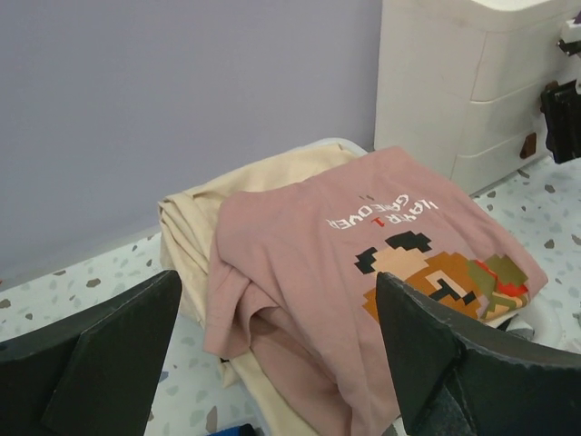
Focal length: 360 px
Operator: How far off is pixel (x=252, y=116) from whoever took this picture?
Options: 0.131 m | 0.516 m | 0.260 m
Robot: 0.516 m
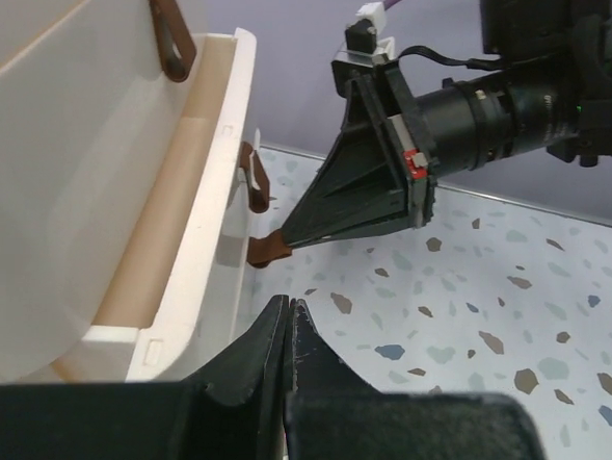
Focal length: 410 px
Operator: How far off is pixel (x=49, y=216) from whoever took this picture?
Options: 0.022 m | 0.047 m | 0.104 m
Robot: 0.104 m
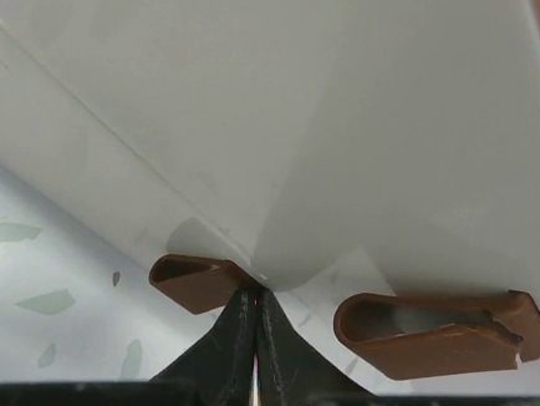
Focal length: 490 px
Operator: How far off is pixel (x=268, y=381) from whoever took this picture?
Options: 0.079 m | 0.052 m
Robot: 0.079 m
